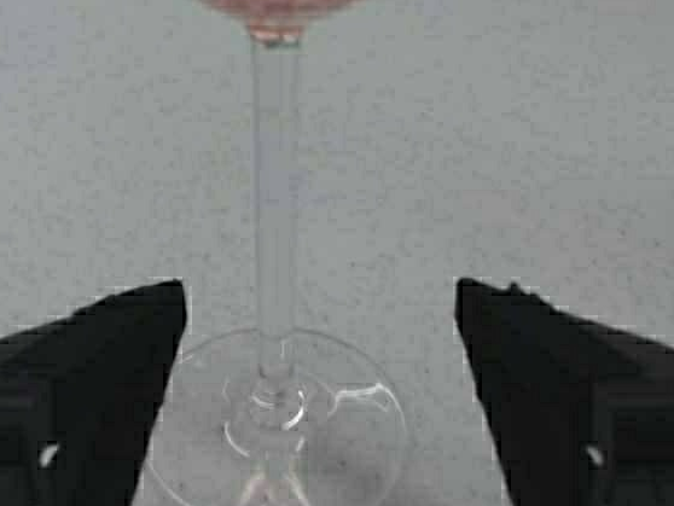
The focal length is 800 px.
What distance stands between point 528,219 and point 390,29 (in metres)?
0.144

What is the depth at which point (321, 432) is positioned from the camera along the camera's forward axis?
237 millimetres

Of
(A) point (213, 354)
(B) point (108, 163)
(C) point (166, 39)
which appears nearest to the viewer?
(A) point (213, 354)

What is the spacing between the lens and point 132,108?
316 millimetres

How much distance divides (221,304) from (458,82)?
0.180 meters

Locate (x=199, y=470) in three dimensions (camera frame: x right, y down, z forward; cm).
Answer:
(-3.9, 6.2, 22.5)

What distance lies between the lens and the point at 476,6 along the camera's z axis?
42.5 cm

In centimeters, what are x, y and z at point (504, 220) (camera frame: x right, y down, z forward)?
(6.3, -1.2, 30.2)

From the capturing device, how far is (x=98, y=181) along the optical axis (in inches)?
10.63

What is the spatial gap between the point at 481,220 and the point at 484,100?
7.7cm

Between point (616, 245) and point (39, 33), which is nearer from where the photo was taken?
point (616, 245)

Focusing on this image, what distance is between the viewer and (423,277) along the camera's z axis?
0.262 meters

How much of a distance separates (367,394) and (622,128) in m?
0.174

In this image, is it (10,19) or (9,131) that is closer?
(9,131)

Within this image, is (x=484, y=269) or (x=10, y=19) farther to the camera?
(x=10, y=19)

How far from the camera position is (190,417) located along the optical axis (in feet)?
0.763

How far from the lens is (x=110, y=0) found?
0.419 meters

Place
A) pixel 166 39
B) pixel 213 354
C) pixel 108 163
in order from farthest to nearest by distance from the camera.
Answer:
pixel 166 39 → pixel 108 163 → pixel 213 354

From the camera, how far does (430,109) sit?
349 millimetres

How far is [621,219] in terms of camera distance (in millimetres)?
294

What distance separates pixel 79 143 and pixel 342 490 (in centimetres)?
15.8

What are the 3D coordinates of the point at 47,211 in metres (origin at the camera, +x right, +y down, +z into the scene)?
(-0.092, -0.013, 0.254)
